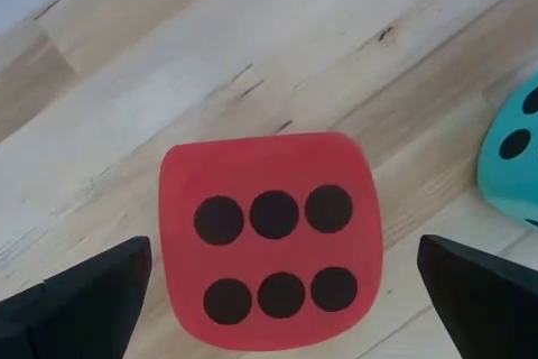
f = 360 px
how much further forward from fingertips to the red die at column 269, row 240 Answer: Still 0.5 in.
